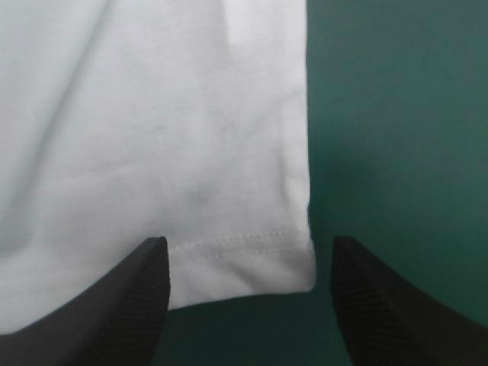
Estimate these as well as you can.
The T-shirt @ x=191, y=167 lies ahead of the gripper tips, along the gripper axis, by 0.8 inches.
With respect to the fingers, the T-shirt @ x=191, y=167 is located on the left.
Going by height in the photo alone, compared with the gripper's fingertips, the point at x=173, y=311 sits lower.
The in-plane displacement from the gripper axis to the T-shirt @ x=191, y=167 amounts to 0.8 inches to the left and 1.0 inches up.
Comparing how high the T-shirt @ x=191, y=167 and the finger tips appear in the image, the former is higher.
